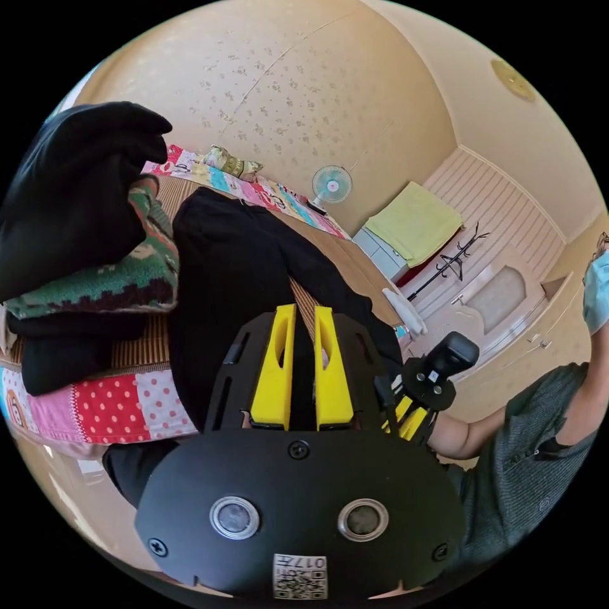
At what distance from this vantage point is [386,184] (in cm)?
242.9

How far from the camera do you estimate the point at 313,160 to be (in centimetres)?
173.6

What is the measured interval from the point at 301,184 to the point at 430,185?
2.798 m

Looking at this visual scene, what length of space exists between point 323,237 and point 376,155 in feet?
6.478

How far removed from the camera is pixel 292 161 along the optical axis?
5.414 ft

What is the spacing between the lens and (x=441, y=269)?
236.8 centimetres

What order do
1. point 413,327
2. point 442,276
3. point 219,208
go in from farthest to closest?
point 442,276 → point 413,327 → point 219,208

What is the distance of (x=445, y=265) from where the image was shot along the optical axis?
2315 mm

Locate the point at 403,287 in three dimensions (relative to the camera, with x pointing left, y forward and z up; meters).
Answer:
(-1.788, 3.017, 0.438)

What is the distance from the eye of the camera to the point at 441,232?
218.0cm

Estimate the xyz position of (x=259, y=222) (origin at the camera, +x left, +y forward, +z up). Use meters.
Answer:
(0.250, 0.855, 0.462)

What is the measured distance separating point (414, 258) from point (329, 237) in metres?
1.780

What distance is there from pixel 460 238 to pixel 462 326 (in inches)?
57.99

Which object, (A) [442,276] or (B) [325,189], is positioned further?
(A) [442,276]

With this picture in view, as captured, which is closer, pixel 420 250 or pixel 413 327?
pixel 413 327

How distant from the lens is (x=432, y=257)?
2.536 metres

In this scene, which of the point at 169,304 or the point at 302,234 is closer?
the point at 169,304

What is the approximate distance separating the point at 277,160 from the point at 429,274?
286.9cm

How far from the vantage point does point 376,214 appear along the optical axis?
2938 mm

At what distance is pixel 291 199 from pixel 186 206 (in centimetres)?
137.9

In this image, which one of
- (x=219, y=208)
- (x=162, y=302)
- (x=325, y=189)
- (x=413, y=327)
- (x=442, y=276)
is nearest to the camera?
(x=162, y=302)

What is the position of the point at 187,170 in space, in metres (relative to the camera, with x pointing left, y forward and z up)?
(0.812, 0.822, 0.952)

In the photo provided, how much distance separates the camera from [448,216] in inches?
82.18
